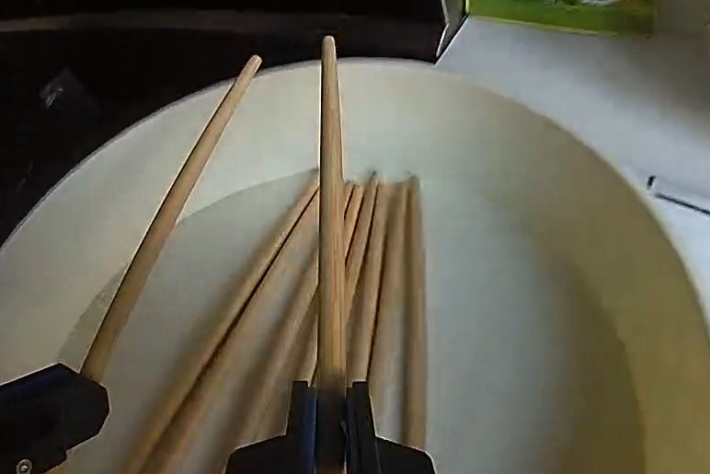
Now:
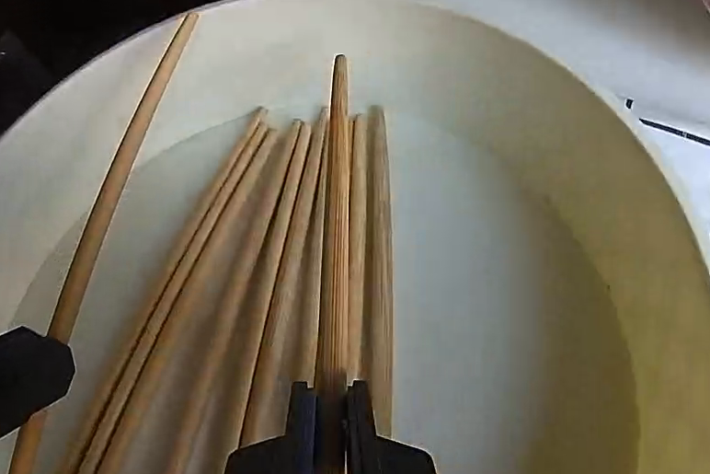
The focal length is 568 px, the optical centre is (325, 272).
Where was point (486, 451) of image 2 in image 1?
out of view
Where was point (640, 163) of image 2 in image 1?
[651, 231]
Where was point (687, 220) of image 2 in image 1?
[693, 284]
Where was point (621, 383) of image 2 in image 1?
[631, 434]
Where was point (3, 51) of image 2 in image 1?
[61, 87]
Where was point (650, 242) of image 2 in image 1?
[662, 307]
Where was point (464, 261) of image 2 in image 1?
[495, 320]
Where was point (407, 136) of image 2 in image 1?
[447, 202]
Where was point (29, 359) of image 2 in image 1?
moved
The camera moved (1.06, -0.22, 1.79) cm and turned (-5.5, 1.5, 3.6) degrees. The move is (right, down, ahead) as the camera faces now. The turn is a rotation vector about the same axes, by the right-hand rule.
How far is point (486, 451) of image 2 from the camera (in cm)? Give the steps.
Match in image 1: out of view, so can't triangulate
Estimated depth: about 15.8 cm
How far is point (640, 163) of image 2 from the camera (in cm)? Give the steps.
Match in image 1: (651, 231)
Lens distortion: too large to triangulate
Estimated depth: about 12.6 cm
